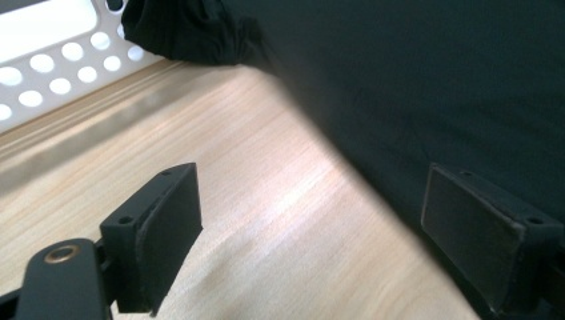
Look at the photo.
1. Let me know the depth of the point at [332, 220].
144 millimetres
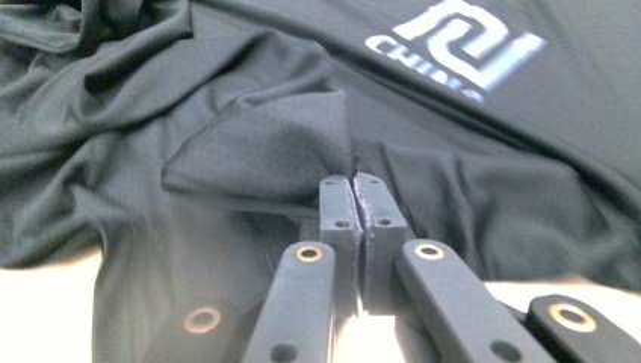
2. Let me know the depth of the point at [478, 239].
138 millimetres
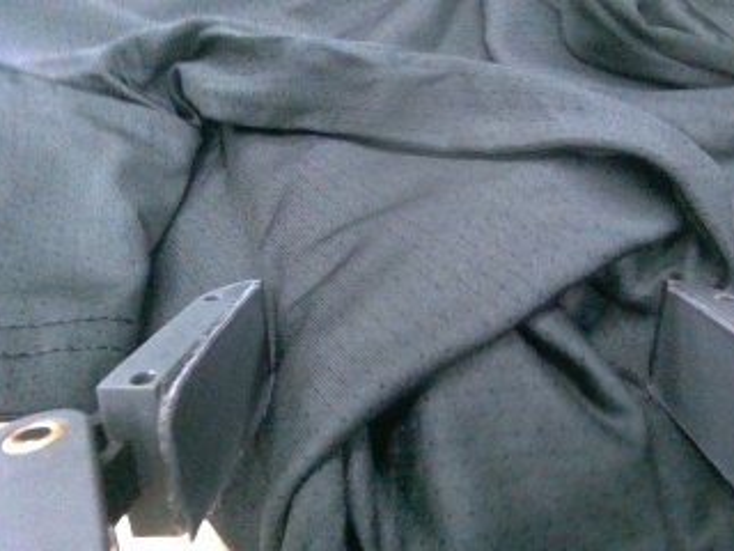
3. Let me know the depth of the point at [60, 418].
70 millimetres
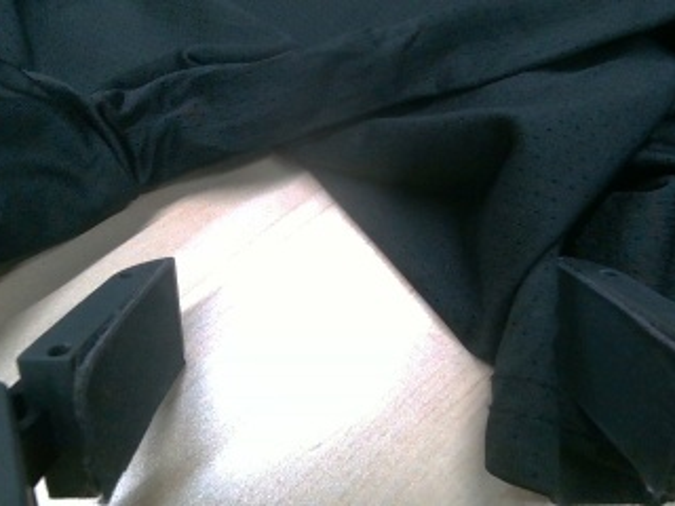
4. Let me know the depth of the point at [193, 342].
94 millimetres
